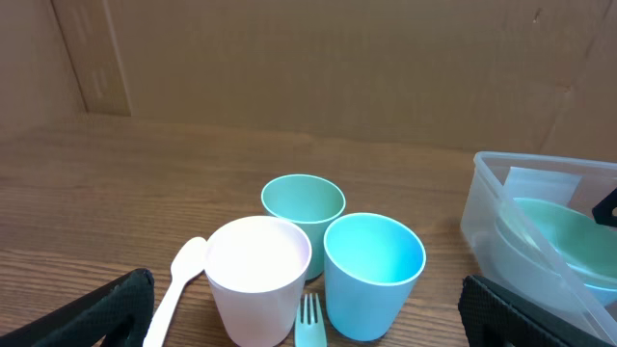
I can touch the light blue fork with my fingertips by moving 0.0 in to the right, 6.1 in down and 4.0 in forward.
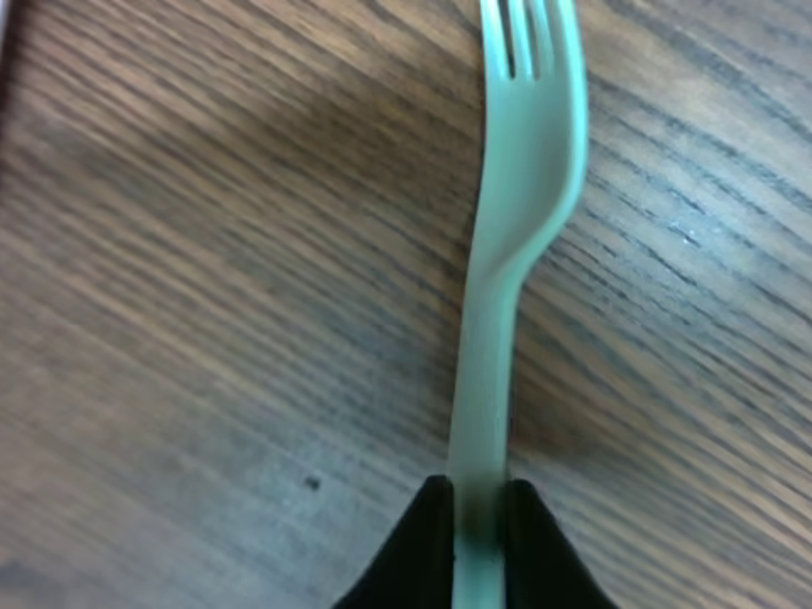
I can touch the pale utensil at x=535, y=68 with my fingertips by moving 0.4 in to the right, 2.6 in up and 1.5 in forward.
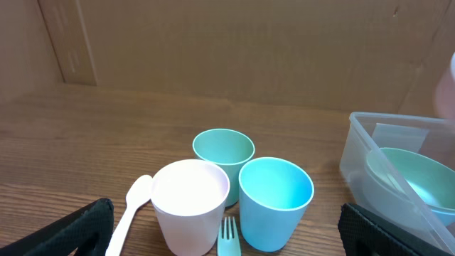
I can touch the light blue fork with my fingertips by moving 0.0 in to the right, 6.1 in down and 4.0 in forward.
